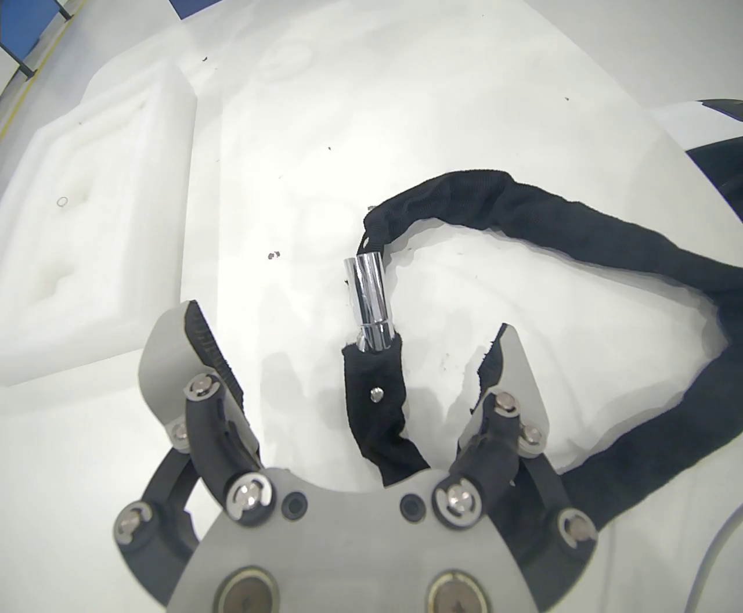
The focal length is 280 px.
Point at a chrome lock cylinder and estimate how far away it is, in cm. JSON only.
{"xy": [372, 302], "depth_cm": 13.3}
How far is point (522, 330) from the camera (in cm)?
14.2
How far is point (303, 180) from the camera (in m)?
0.219
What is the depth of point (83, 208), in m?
0.226
